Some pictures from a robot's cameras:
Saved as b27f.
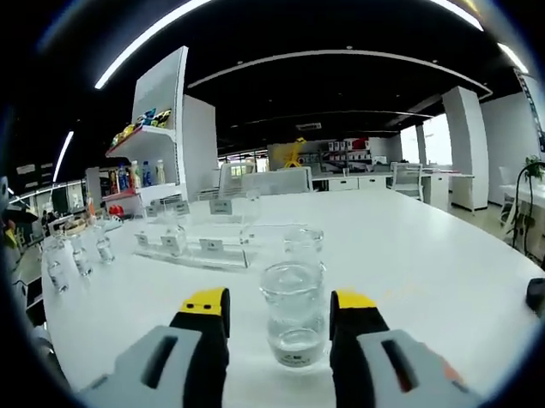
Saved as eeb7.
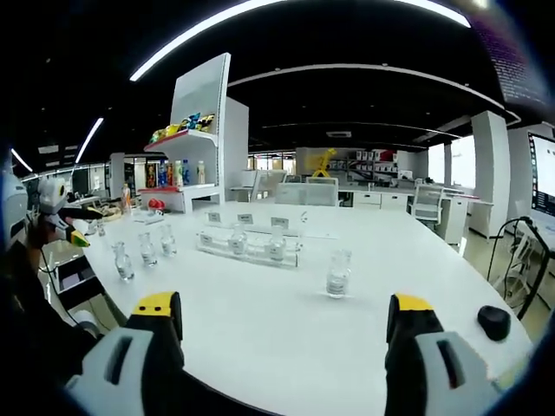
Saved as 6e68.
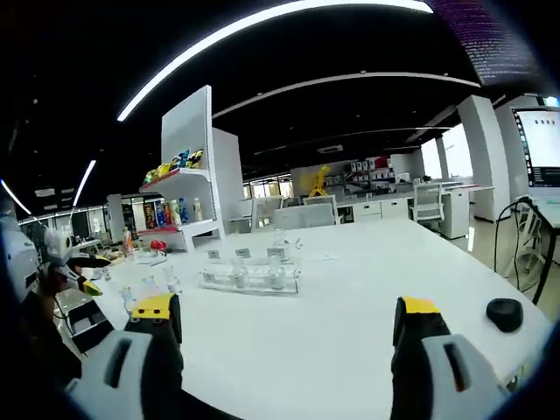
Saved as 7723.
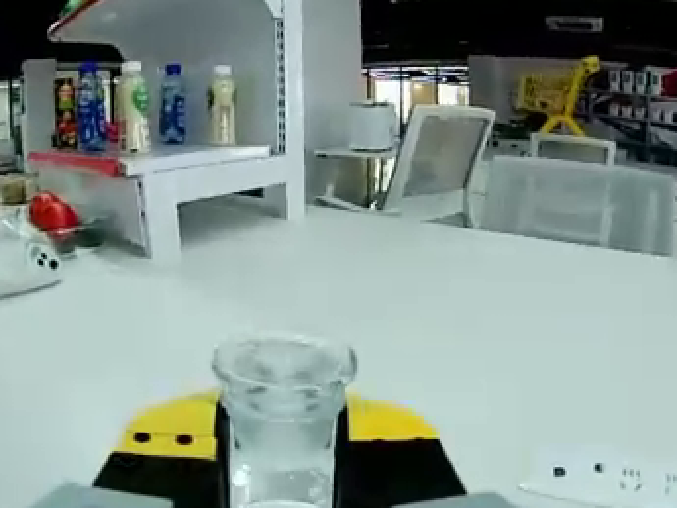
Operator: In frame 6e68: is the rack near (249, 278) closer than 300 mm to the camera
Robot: no
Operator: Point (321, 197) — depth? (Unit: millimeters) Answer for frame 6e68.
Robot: 2431 mm
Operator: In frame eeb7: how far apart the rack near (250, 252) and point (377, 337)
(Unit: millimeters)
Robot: 374 mm
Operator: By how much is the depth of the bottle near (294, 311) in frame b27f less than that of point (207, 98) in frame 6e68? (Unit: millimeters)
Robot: 1181 mm
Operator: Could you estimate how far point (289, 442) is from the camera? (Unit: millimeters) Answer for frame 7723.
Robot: 100 mm
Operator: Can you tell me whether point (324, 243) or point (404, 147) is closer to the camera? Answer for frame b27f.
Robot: point (324, 243)
